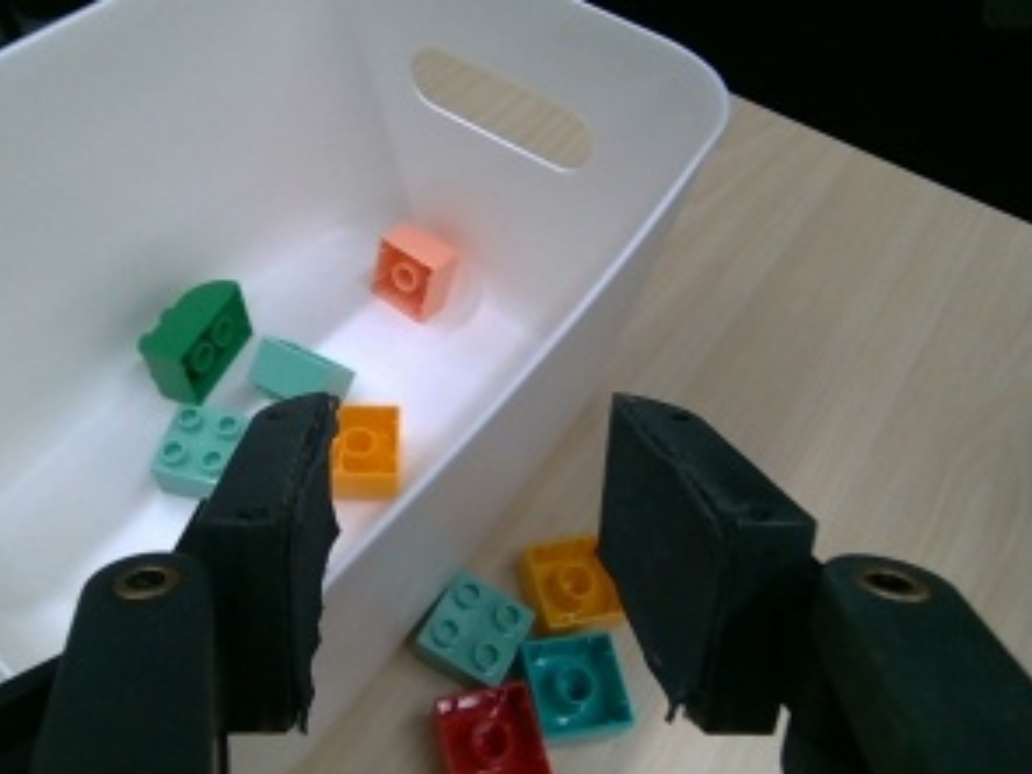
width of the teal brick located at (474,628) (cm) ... 3.1
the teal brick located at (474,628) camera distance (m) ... 0.265
